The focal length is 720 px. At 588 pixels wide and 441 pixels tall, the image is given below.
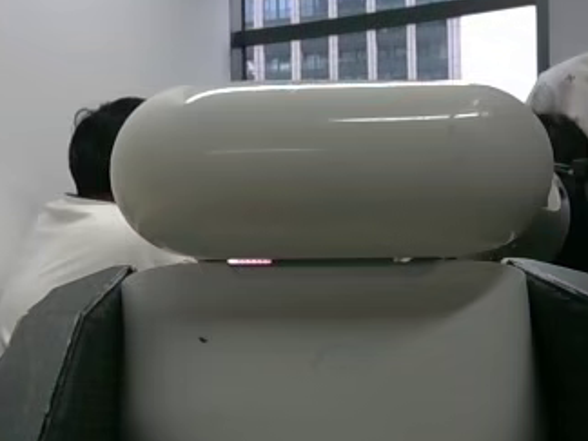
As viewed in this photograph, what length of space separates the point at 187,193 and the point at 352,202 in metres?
0.019

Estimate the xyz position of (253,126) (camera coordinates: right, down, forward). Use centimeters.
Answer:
(-0.5, -1.1, 8.1)

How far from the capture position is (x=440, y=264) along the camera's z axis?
8.8 cm

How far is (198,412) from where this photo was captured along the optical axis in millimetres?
82

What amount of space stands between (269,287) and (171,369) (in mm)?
15

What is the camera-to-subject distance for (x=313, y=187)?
0.081m

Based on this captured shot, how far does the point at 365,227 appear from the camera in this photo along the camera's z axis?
8.3cm

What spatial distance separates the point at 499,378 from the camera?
0.083 m

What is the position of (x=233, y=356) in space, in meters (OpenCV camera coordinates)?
(-0.007, 0.016, 0.084)

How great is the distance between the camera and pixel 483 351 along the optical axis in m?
0.084

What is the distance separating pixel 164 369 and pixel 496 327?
0.129 ft

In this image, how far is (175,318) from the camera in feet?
0.280

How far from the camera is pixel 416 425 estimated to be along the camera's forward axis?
8.1 centimetres

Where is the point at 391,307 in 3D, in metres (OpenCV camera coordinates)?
(0.011, 0.010, 0.086)

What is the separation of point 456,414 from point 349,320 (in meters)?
0.016

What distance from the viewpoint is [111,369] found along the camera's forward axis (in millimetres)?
83

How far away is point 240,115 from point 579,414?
0.049 meters
